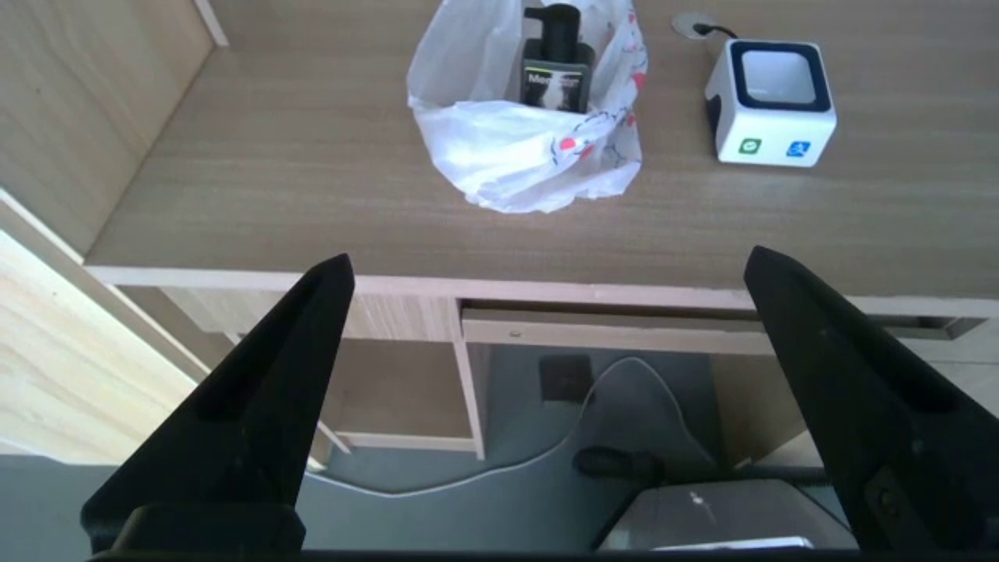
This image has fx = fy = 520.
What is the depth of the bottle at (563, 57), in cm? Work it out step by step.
True size: about 5.9 cm
Opposite edges: (524, 55), (592, 59)
Size in pixels = sqrt((592 - 524)^2 + (59 - 55)^2) = 68 px
Depth = focal length * true size / size in pixels = 520 * 5.9 / 68 = 45.1 cm
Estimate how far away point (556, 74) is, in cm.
44.5
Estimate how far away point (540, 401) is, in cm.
112.2
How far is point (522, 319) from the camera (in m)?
0.530
